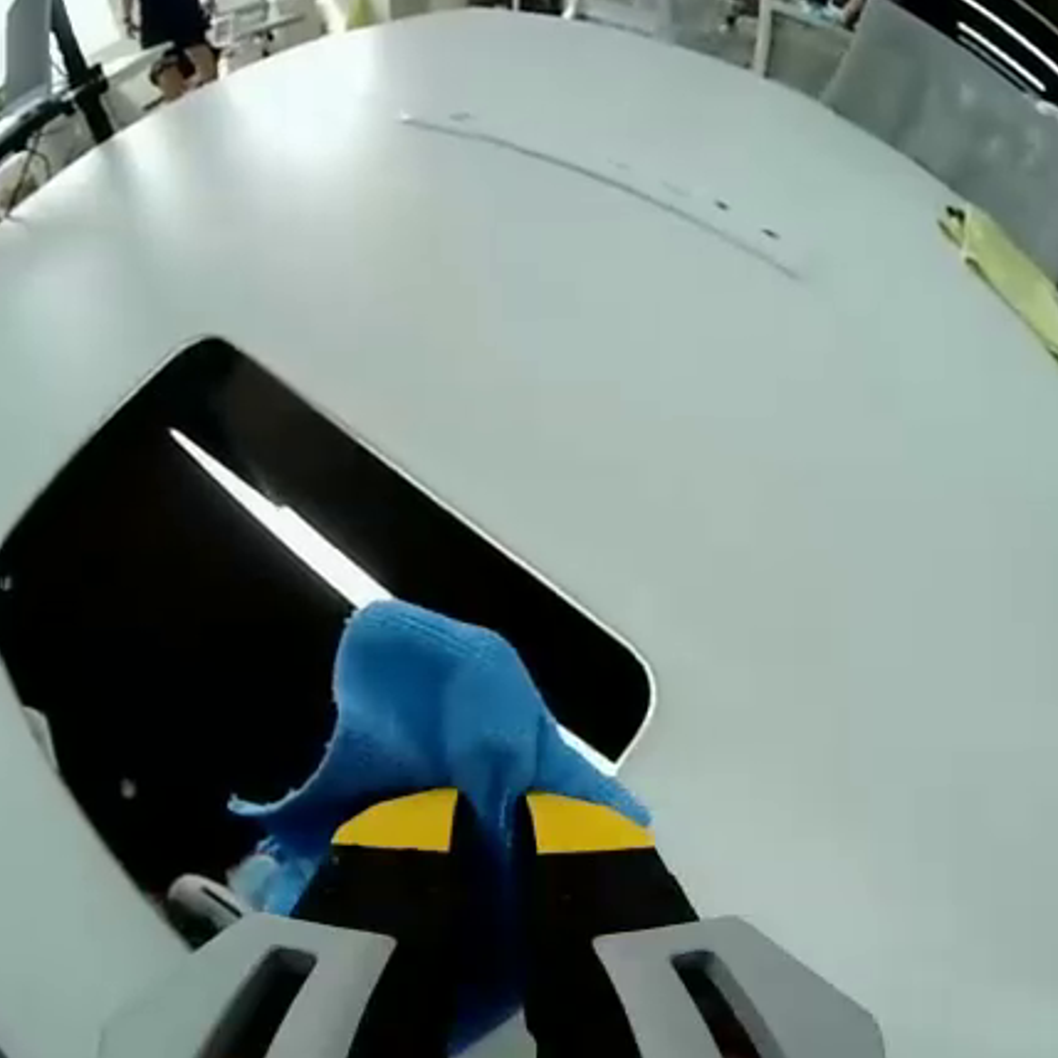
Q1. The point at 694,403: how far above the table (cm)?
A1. Approx. 0.0 cm.

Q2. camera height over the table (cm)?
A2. Approx. 14.9 cm.

